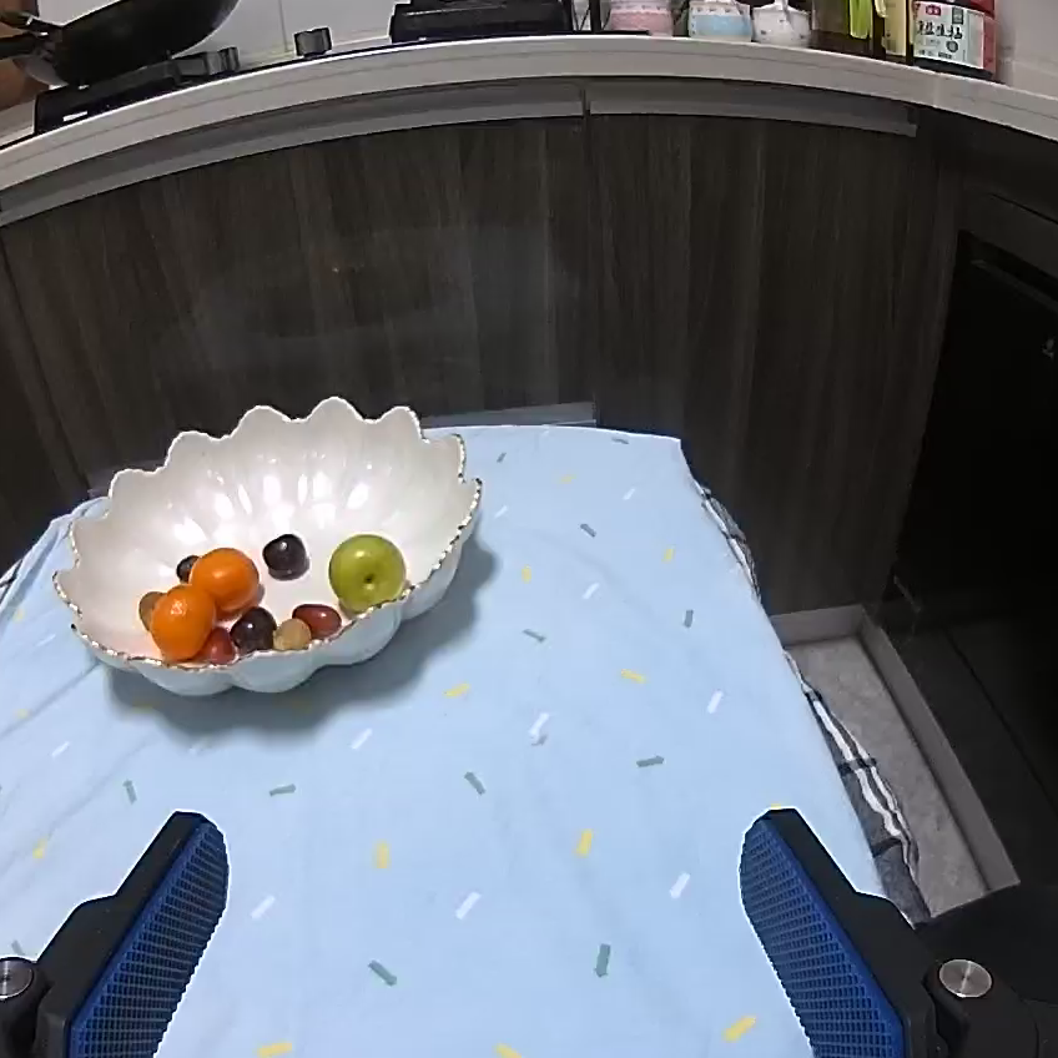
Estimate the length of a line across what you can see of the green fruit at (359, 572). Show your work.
Actual span ≈ 4.6 cm
Edge pixels: (332, 585), (401, 554)
Span in the image = √((401 - 332)² + (585 - 554)²) = 76 px
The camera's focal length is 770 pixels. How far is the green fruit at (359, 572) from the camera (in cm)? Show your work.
Depth = focal length × actual span / span in the image = 770 × 4.6 / 76 = 46.6 cm
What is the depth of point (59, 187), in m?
0.582
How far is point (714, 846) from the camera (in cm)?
33.6
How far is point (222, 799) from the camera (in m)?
0.385
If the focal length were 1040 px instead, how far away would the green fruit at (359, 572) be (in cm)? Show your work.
Depth = focal length × actual span / span in the image = 1040 × 4.6 / 76 = 62.9 cm
